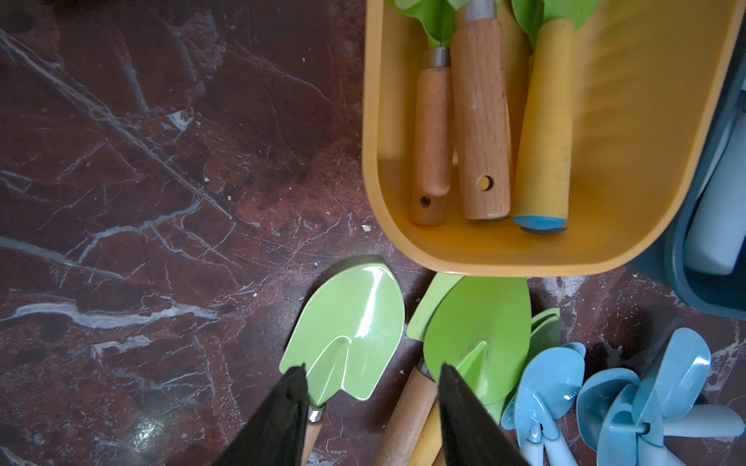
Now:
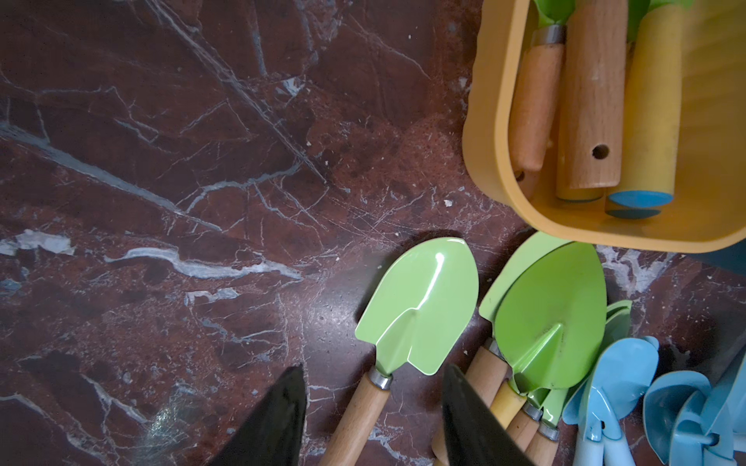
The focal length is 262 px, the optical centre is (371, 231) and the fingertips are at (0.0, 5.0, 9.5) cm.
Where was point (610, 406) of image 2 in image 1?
[546, 408]
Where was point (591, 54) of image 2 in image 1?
[468, 82]
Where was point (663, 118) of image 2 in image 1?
[554, 140]
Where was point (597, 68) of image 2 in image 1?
[475, 96]
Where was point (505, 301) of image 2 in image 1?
[432, 322]
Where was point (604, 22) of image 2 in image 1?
[478, 48]
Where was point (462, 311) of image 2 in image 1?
[391, 333]
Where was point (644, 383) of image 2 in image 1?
[576, 384]
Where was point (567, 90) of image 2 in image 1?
[454, 117]
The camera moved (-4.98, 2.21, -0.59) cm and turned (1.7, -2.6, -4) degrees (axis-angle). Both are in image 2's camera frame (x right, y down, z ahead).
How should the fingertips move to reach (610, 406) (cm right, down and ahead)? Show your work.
Same point in image 1: (546, 408)
Lens distortion: small
Without the rotation = (546, 408) rotated by (-1.7, 2.6, 4) degrees = (554, 438)
Parallax in x = 554 - 610 = -56 px
Pixels from centre = 554 - 371 = 183 px
Depth = (focal length * move right - pixels from centre * move ahead) / parallax = (262 * (-4.98) - 183 * (-0.59)) / (-56) = (-1304.76 - (-107.97)) / (-56) = -1196.79 / (-56) = 21.4 cm
Right of the camera ≈ 19.6 cm
Down from the camera ≈ 13.4 cm
From the fingertips = (right, down, depth) - fingertips = (19.6, 13.4, 21.4) - (0.0, 5.0, 9.5) = (19.6, 8.4, 11.9) cm
Would the fingertips close on that exact spot? no
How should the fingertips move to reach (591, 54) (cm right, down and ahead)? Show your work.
Same point in image 1: (468, 82)
Lens distortion: small
Without the rotation = (468, 82) rotated by (-1.7, 2.6, 4) degrees = (490, 97)
Parallax in x = 490 - 591 = -101 px
Pixels from centre = 490 - 371 = 119 px
Depth = (focal length * move right - pixels from centre * move ahead) / parallax = (262 * (-4.98) - 119 * (-0.59)) / (-101) = (-1304.76 - (-70.21)) / (-101) = -1234.55 / (-101) = 12.2 cm
Right of the camera ≈ 10.3 cm
Down from the camera ≈ -7.7 cm
From the fingertips = (right, down, depth) - fingertips = (10.3, -7.7, 12.2) - (0.0, 5.0, 9.5) = (10.3, -12.7, 2.7) cm
Would the fingertips close on that exact spot? no
